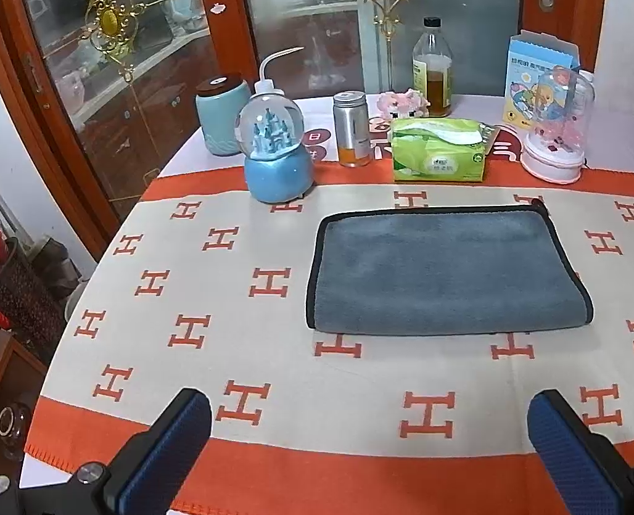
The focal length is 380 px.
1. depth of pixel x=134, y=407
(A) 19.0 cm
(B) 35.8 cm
B
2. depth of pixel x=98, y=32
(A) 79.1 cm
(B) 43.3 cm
A
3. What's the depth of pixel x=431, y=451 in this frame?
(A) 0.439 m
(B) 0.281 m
B
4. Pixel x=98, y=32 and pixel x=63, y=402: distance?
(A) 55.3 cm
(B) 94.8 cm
B
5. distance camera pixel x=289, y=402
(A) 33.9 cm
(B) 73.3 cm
A
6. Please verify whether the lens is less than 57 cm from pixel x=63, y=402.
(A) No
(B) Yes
B
